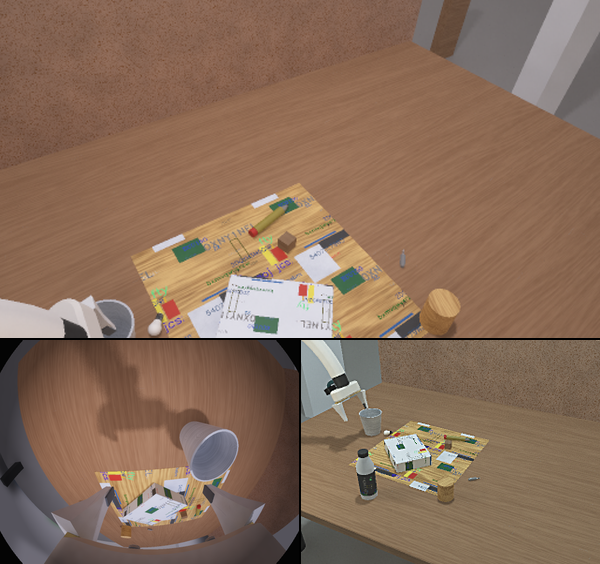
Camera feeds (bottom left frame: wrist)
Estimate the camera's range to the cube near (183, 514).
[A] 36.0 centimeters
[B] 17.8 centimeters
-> [A] 36.0 centimeters
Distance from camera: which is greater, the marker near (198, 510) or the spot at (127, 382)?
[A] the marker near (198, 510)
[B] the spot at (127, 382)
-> [A] the marker near (198, 510)
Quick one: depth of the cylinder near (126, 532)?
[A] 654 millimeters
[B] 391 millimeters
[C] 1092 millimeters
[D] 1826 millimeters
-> [B] 391 millimeters
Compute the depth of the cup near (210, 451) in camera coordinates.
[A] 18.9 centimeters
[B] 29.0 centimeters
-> [A] 18.9 centimeters
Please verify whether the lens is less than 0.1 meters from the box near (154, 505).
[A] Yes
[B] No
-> [B] No
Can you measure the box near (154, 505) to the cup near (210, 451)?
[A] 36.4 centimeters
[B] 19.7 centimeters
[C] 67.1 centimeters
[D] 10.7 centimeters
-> [B] 19.7 centimeters
